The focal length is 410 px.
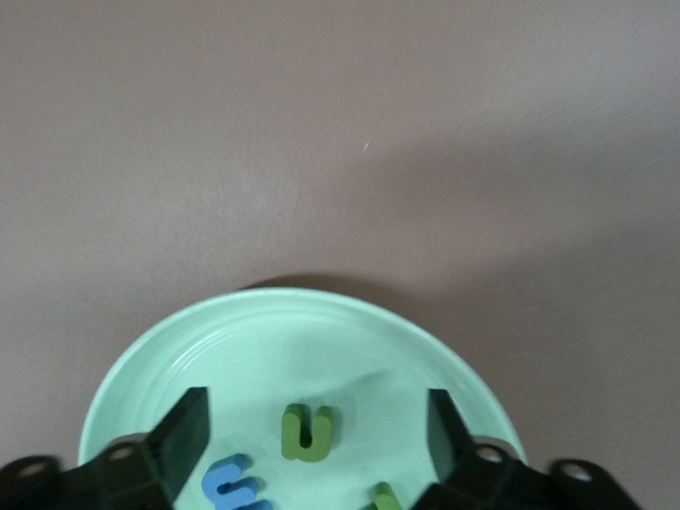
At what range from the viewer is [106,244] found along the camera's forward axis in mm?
196

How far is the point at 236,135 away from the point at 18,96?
4.13 inches

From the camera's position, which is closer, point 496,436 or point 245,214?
point 496,436

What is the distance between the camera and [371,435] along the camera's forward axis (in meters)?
0.19

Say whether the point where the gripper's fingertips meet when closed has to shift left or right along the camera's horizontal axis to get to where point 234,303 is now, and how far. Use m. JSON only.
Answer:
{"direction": "left", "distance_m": 0.035}

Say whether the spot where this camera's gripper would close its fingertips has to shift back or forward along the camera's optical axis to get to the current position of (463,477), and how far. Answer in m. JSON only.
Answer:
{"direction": "back", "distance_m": 0.068}

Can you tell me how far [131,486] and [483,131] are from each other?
0.17 metres

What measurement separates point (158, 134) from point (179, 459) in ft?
0.45

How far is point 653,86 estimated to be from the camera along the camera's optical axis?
0.17 meters

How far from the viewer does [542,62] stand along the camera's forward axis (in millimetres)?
167

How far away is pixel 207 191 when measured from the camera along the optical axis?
0.616ft

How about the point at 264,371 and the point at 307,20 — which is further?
the point at 264,371

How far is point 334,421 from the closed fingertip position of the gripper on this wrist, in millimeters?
35

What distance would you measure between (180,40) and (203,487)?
8.18 inches

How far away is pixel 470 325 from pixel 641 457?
0.332 ft

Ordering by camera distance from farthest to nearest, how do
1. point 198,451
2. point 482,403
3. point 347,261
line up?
point 347,261 > point 482,403 > point 198,451

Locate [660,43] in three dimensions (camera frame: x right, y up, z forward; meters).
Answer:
(0.126, 0.086, 0.163)

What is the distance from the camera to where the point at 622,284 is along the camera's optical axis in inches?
7.00

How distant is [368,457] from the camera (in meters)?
0.20

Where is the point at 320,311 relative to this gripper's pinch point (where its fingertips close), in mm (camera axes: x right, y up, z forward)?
(0, 40, 15)

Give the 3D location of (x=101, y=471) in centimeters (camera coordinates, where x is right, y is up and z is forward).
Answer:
(-5.9, -5.2, 10.0)

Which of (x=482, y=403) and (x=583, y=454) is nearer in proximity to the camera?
(x=482, y=403)

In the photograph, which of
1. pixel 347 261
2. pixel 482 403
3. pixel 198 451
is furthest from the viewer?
pixel 347 261

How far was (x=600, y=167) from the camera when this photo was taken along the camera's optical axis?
0.562ft

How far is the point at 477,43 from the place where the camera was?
0.552 feet

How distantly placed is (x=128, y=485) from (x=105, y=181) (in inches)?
5.82

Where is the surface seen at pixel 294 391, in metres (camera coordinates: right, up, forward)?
(-0.023, -0.062, 0.194)
